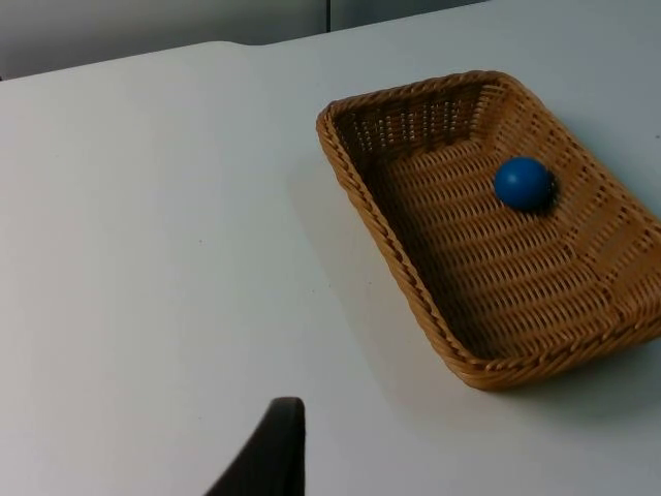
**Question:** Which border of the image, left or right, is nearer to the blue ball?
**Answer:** right

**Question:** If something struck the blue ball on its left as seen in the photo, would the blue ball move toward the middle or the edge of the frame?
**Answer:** the edge

